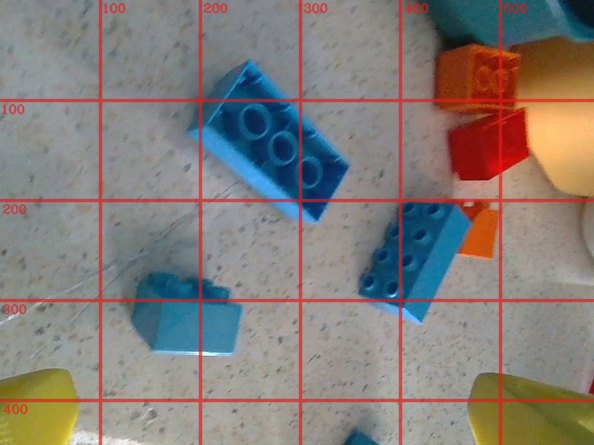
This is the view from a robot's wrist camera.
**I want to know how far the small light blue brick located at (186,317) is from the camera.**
approx. 138 mm

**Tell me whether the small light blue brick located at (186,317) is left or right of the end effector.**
left

